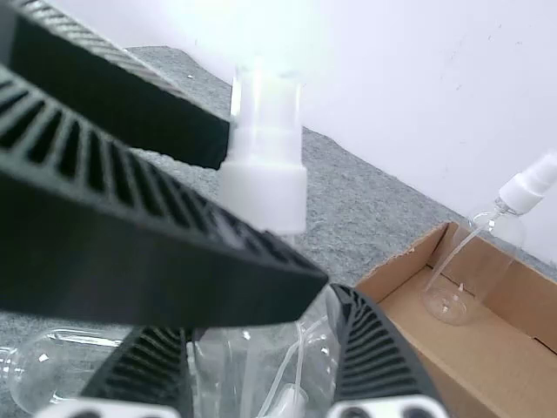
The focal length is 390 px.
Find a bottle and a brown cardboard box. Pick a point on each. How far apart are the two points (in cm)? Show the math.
Bottle: pixel (455, 289), depth ≈ 31.9 cm
Brown cardboard box: pixel (492, 366), depth ≈ 29.6 cm
Gap in the image plane ≈ 5.6 cm
Depth gap = 31.9 − 29.6 = 2.3 cm
Straight-line distance = √(gap in the image plane² + depth gap²) = √(5.6² + 2.3²) = 6.1 cm
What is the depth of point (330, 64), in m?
0.523
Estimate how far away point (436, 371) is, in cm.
21.4
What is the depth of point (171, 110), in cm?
10.1
